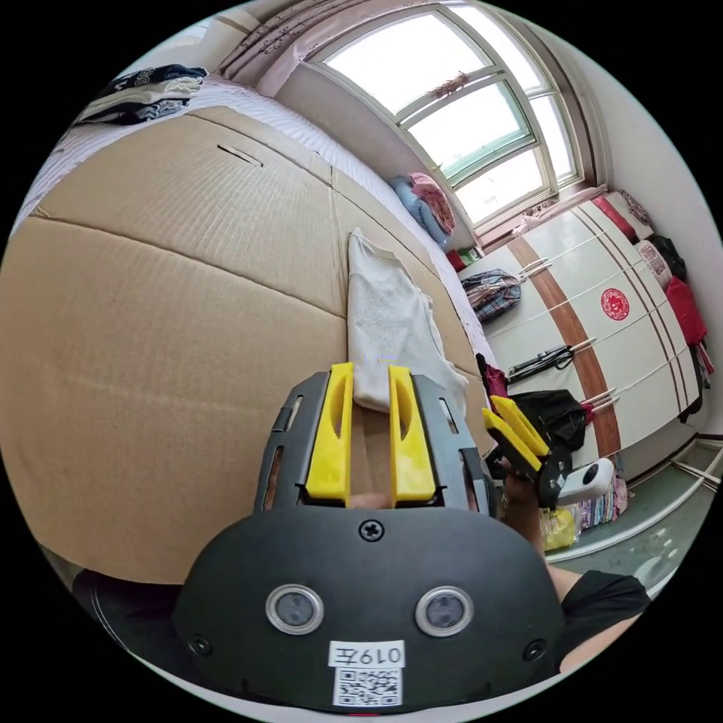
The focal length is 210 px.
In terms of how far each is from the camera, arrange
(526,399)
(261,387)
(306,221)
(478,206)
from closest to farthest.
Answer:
(261,387) < (306,221) < (526,399) < (478,206)

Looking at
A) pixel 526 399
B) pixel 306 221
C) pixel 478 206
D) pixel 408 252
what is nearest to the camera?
pixel 306 221

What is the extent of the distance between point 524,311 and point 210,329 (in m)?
3.521

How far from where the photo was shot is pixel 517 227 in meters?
2.819

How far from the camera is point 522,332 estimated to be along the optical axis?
8.343 feet

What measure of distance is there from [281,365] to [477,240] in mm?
4492

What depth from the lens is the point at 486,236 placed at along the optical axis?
3339 millimetres

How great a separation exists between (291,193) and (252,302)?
1.422 ft

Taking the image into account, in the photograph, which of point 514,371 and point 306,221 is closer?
point 306,221

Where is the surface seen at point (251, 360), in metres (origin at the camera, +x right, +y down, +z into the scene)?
(-0.138, -0.008, 0.235)

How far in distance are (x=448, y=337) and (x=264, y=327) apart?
80.0 centimetres

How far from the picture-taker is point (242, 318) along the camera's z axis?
244 millimetres

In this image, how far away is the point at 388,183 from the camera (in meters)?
2.140

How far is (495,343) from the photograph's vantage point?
9.242 feet

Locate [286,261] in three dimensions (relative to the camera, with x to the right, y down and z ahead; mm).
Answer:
(-143, -191, 342)

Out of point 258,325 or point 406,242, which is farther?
point 406,242

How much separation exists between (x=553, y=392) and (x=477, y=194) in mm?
3670

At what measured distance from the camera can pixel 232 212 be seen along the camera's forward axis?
0.922 ft

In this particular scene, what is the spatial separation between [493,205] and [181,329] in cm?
506.9

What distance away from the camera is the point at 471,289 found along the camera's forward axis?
9.526 ft

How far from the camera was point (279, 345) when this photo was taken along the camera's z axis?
0.274 meters

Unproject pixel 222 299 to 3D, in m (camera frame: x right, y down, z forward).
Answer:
(-0.184, -0.087, 0.229)

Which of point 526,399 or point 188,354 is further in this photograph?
point 526,399
